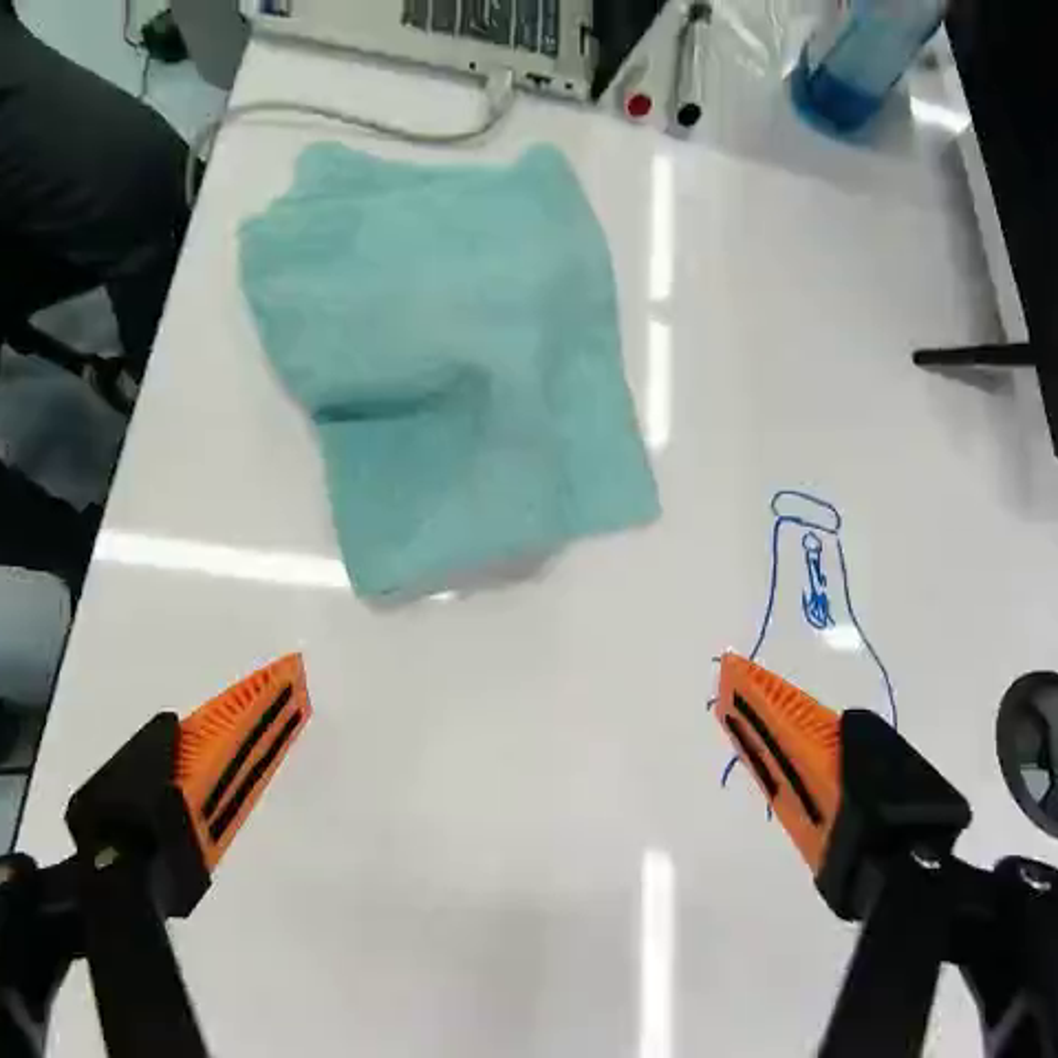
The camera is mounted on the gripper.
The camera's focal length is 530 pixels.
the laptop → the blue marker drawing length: 41.1 cm
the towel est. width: 18.2 cm
